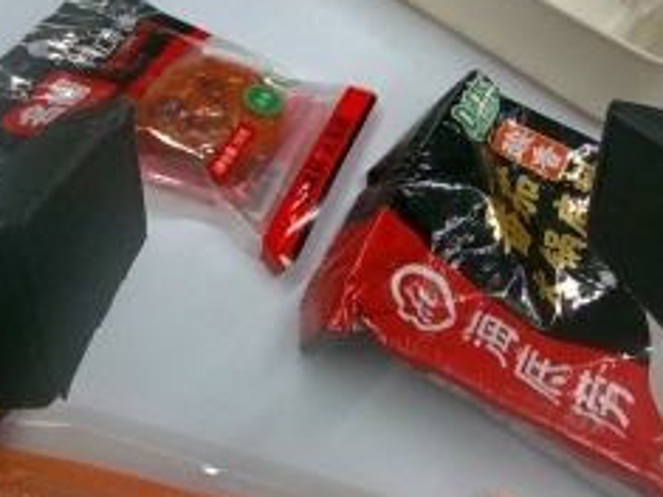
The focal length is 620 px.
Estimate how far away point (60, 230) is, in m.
0.076
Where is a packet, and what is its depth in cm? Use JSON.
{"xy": [244, 131], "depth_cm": 24.9}
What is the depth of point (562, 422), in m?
0.187
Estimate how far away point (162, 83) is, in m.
0.265
